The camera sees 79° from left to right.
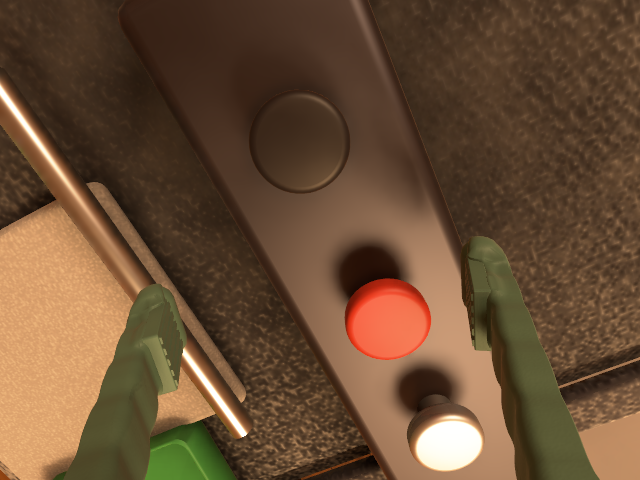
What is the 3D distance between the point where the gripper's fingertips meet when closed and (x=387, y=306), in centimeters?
3.9

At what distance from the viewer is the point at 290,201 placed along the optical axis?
0.204 meters

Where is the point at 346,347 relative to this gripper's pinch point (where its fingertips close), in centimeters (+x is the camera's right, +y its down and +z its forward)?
(1.7, 4.2, 6.1)

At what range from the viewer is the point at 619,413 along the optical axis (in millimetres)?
281

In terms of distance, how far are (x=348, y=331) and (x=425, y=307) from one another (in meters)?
0.040

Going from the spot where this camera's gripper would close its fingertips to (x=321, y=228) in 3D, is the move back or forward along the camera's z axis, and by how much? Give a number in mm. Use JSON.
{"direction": "forward", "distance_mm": 34}

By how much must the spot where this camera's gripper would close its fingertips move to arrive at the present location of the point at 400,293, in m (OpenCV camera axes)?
(0.040, 0.003, 0.015)

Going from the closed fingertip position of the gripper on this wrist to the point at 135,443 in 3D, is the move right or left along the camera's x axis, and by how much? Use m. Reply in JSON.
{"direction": "left", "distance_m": 0.049}

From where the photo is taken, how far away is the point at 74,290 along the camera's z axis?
9.63 inches

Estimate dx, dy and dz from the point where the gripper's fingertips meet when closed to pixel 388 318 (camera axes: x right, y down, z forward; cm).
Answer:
(3.5, 1.6, 1.9)

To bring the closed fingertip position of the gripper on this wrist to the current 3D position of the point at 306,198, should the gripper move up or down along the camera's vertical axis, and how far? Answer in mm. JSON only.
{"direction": "up", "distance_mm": 45}

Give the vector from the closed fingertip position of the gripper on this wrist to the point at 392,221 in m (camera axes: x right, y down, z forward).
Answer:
(0.040, -0.033, 0.033)

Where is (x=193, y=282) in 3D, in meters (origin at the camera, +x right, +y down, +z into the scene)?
(-0.084, 0.028, 0.259)

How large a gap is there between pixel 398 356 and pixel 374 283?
0.042m

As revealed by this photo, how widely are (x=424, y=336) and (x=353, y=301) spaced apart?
0.041m

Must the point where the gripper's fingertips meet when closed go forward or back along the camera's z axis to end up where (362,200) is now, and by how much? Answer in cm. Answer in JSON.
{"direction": "forward", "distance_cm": 2.9}

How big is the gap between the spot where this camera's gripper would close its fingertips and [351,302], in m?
0.029

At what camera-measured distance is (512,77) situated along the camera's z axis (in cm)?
21.6

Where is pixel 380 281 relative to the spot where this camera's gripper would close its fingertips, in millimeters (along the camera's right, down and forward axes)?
(31, -2, 21)

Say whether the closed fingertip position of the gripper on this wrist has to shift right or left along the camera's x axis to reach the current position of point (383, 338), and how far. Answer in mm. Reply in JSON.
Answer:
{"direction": "right", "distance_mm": 33}
